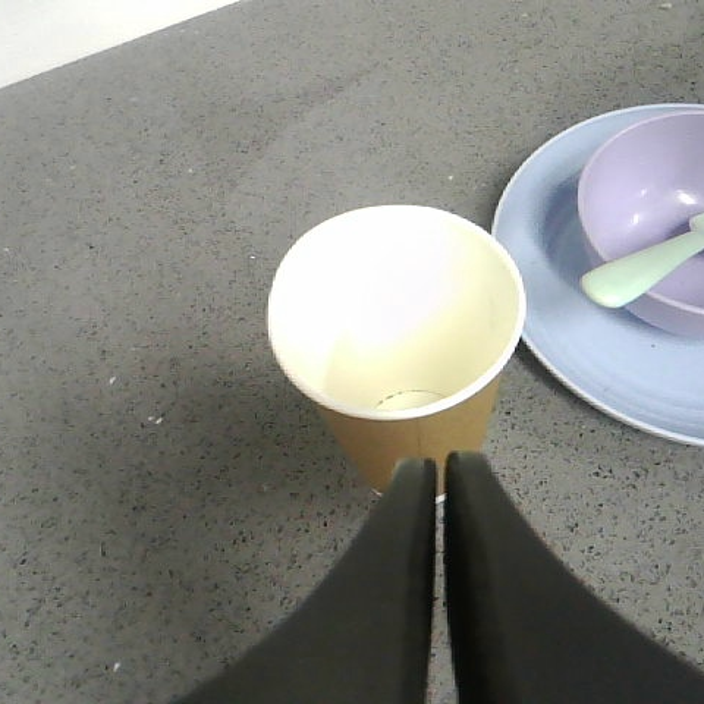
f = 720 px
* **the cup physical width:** 8.9 centimeters
